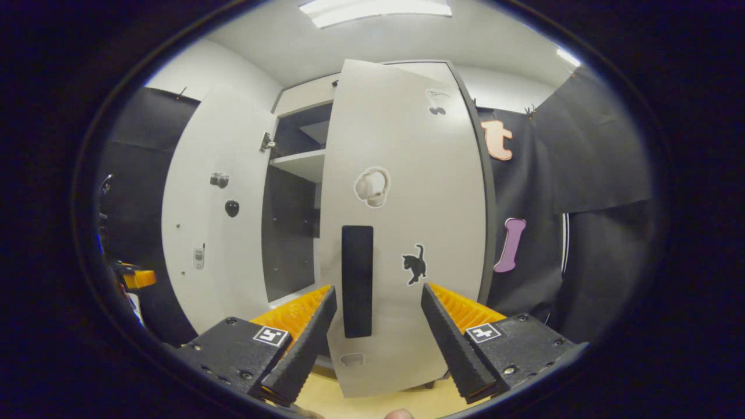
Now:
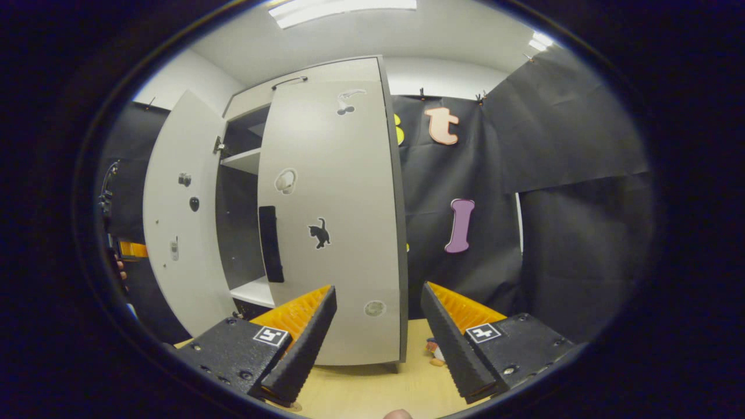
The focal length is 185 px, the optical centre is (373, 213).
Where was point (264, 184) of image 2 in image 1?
[330, 189]
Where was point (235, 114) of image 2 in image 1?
[288, 110]
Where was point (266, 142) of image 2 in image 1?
[332, 141]
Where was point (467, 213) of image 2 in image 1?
[518, 233]
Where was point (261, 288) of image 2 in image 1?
hidden
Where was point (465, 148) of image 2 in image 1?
[520, 165]
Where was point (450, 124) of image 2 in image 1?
[505, 139]
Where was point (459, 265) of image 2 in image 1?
[504, 284]
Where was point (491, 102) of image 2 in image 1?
[541, 117]
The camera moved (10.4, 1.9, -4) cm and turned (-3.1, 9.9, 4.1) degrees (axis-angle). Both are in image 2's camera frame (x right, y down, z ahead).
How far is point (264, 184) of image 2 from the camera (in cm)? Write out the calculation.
Same point in image 1: (330, 189)
Lens distortion: too large to triangulate
Estimated depth ~ 33.8 cm
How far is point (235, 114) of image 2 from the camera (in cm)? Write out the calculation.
Same point in image 1: (288, 110)
Lens distortion: too large to triangulate
Estimated depth ~ 35.8 cm
